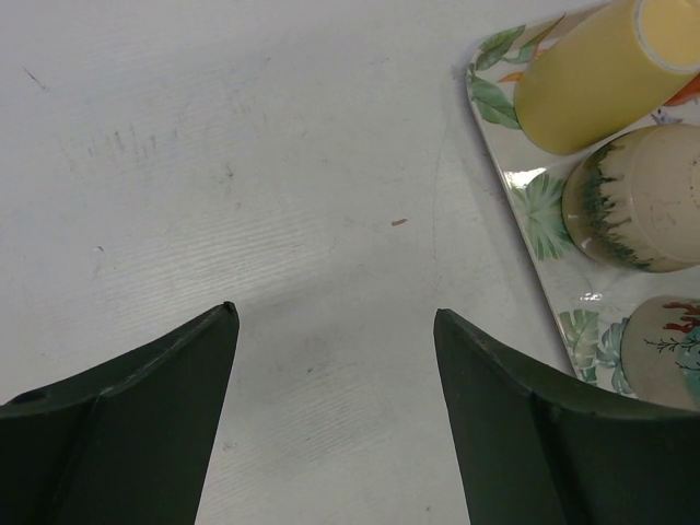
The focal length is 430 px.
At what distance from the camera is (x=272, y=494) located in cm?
28.7

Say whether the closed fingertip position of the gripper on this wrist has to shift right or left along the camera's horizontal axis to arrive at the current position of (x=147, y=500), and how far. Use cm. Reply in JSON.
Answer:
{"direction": "left", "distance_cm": 3.6}

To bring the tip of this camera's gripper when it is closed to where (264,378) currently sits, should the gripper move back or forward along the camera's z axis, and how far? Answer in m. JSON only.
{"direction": "forward", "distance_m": 0.141}

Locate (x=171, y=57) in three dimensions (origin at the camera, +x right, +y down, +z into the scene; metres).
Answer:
(-0.120, -0.143, 0.290)

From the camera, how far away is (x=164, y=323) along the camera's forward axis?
0.28m

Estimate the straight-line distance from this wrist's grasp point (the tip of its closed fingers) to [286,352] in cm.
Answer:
15.5

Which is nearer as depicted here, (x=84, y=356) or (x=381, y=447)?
(x=84, y=356)

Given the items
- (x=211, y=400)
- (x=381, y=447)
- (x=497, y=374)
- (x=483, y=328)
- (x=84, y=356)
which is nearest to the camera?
(x=497, y=374)

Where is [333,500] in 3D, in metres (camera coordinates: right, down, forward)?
(-0.010, 0.161, 0.295)

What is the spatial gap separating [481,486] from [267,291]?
21.7cm

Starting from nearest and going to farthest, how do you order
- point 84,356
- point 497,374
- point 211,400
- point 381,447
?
point 497,374 < point 211,400 < point 84,356 < point 381,447

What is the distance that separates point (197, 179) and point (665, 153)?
295mm

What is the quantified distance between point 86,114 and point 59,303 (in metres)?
0.12

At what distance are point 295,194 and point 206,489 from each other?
20.6cm

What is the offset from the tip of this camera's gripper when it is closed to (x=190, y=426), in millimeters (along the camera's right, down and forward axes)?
(-35, 23, -41)

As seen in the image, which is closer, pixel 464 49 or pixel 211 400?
pixel 211 400

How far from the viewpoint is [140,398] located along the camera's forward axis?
0.08m

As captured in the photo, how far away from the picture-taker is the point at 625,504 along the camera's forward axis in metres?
0.05

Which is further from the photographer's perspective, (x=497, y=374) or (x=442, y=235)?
(x=442, y=235)

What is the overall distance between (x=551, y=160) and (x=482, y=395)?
0.989 ft

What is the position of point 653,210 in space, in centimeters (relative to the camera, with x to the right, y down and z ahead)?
(18.5, -3.4, 25.7)

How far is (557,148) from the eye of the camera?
1.085 ft

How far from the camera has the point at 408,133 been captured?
32.1 cm

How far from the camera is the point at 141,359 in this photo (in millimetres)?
96

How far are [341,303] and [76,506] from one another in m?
0.24

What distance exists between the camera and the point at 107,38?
282 millimetres

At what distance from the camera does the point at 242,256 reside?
0.959ft
